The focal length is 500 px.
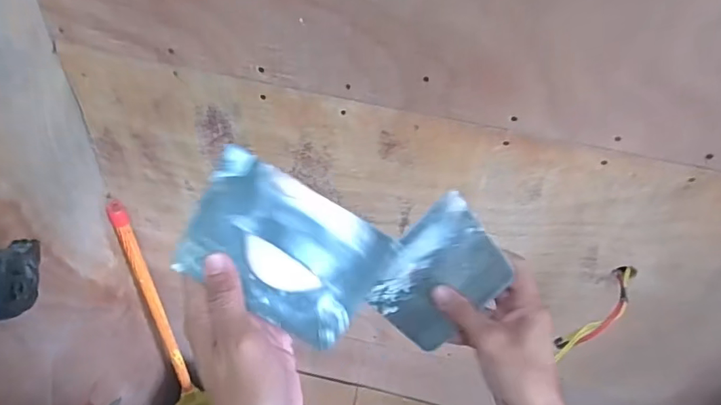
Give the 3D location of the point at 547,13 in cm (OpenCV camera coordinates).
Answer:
(19.3, -19.5, 51.5)

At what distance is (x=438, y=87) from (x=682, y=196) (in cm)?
36.1

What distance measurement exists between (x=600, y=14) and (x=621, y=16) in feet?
0.067

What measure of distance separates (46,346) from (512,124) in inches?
30.11

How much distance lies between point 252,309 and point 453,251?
0.200m

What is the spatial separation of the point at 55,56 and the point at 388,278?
0.543 metres

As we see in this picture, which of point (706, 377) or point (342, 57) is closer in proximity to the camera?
point (342, 57)

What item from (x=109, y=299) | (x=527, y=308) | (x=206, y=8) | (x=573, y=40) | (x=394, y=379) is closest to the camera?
(x=527, y=308)

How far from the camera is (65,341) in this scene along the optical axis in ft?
2.714

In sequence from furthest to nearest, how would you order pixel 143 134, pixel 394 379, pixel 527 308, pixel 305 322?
pixel 394 379
pixel 143 134
pixel 527 308
pixel 305 322

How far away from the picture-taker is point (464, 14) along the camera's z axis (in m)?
0.532

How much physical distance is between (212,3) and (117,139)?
0.314m

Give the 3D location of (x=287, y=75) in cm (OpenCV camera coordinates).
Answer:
(-9.2, -16.0, 62.6)

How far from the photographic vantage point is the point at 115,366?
0.995m

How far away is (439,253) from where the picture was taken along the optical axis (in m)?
0.456

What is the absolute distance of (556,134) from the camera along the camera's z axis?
2.028 ft

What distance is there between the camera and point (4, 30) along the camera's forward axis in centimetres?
57.5

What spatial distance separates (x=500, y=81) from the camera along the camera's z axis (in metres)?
0.581

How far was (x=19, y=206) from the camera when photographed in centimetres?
65.9

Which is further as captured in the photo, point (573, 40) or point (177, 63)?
point (177, 63)

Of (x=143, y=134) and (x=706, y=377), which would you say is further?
(x=706, y=377)

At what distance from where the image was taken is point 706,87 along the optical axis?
0.545m

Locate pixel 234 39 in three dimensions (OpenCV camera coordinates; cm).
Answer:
(-15.3, -19.7, 60.4)
